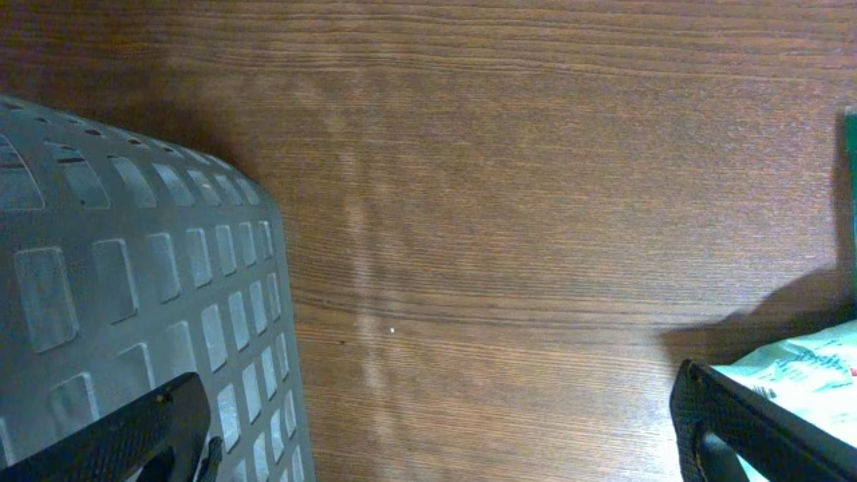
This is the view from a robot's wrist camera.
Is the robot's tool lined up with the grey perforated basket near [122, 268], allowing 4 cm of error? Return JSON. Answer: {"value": false}
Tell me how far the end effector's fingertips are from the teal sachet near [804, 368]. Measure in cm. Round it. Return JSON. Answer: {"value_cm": 26}
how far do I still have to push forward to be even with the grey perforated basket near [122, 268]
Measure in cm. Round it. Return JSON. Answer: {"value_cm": 5}
